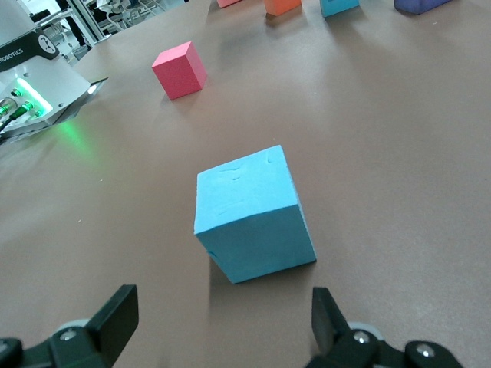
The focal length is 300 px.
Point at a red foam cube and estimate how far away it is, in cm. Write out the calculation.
Location: (178, 68)
Endpoints: (171, 49), (188, 93)
Span in pixels = sqrt((188 - 171)**2 + (93 - 49)**2) = 47 px
True span ~ 7.5 cm
Distance from the camera = focal length * true span / span in pixels = 300 * 7.5 / 47 = 47.9 cm
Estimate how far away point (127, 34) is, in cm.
106.0
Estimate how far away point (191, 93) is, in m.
0.475
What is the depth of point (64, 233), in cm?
32.5
